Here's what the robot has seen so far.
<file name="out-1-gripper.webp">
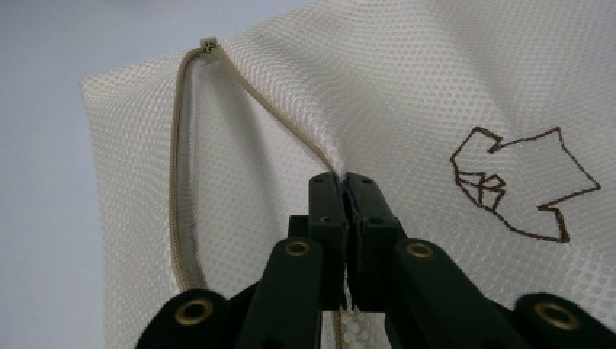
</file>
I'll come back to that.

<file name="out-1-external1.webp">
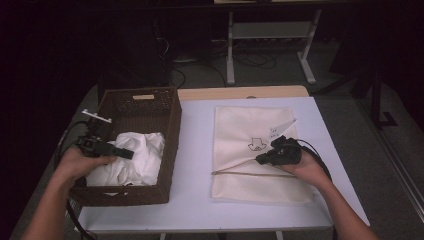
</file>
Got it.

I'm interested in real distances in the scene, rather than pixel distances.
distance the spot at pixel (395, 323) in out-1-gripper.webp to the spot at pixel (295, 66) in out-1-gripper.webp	14 cm
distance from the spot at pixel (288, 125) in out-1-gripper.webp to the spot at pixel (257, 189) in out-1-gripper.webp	4 cm
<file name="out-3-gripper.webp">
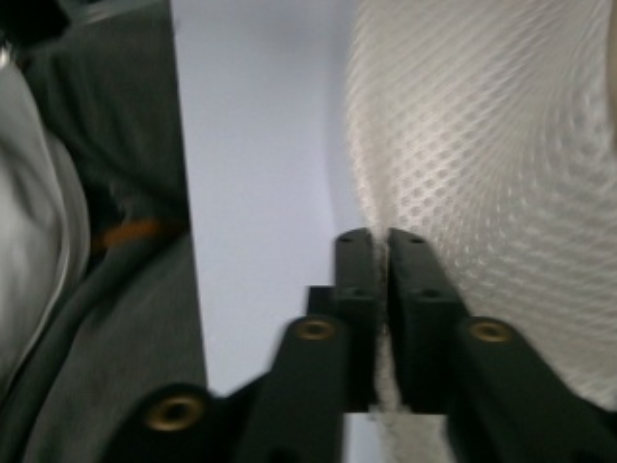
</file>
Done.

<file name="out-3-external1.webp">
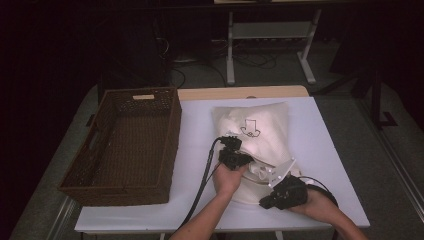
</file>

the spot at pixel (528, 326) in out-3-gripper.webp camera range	12 cm
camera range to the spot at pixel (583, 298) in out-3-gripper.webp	11 cm
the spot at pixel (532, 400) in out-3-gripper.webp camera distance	5 cm
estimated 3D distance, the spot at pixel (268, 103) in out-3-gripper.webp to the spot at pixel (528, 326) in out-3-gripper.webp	11 cm
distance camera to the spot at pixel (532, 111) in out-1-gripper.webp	18 cm
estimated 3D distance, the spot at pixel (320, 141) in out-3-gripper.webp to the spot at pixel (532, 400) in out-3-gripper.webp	11 cm
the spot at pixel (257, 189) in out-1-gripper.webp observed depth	17 cm
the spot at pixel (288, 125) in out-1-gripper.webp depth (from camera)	17 cm
